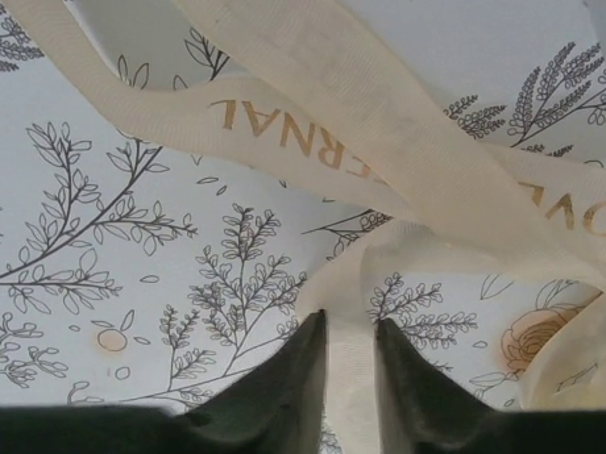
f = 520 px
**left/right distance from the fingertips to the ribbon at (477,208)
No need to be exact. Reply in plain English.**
Measured left/right from the fingertips, the ribbon at (477,208) sits 3cm right.

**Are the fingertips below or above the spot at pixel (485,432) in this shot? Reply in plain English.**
The fingertips appear above the spot at pixel (485,432) in the shot.

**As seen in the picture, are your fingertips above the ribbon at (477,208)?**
No.

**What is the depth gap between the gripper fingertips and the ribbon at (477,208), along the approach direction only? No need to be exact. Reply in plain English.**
The forward distance from the fingertips along the gripper's axis to the ribbon at (477,208) is 1cm.

